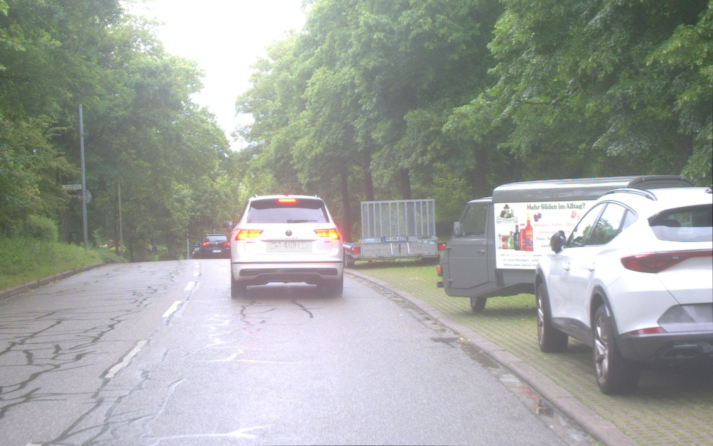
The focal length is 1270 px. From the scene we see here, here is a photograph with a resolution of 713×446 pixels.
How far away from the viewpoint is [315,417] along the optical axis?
8.84 meters

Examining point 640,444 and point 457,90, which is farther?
point 457,90

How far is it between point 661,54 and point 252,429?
37.5 ft

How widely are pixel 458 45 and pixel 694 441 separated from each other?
33794mm

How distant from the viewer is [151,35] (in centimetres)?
7485

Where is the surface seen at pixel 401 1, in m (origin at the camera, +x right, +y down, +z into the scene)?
(1.57, -7.03, 41.51)

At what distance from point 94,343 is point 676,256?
738cm

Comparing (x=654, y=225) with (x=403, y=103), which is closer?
(x=654, y=225)

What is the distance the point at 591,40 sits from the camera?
62.7 ft

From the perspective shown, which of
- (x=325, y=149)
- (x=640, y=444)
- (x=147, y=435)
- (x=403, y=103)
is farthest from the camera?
(x=325, y=149)

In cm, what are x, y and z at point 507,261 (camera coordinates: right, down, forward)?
(189, 53, 1563)

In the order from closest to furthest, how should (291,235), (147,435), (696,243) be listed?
(147,435) < (696,243) < (291,235)

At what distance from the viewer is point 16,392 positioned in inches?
417

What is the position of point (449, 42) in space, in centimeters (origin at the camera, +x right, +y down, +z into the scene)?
(302, -557, 4055)

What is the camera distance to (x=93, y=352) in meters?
13.2

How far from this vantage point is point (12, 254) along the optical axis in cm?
3062

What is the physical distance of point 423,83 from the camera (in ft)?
137

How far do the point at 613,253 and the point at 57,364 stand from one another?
18.6 ft

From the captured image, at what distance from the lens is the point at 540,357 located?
11.8m

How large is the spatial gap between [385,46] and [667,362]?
1366 inches

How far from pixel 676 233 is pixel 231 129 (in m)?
67.4

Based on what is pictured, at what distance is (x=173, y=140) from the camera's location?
71.9 metres

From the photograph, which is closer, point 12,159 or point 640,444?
point 640,444
